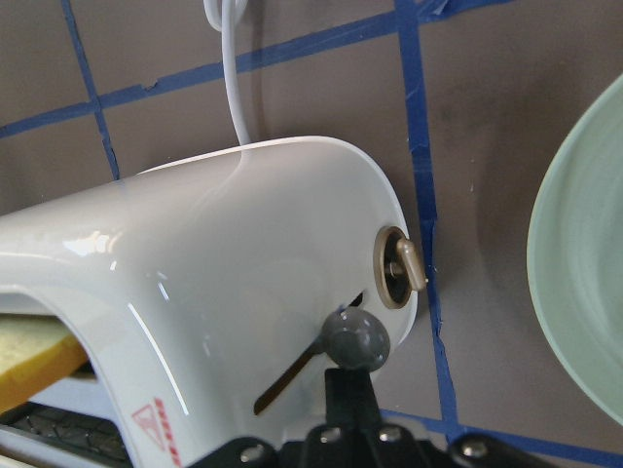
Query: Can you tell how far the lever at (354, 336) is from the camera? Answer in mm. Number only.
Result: 157
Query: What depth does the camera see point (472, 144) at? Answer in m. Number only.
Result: 0.219
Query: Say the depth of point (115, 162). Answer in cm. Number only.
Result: 35.3
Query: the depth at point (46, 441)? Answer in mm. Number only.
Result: 205
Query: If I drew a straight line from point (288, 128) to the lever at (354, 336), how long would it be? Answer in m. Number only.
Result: 0.149
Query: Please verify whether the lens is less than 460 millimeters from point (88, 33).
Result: yes
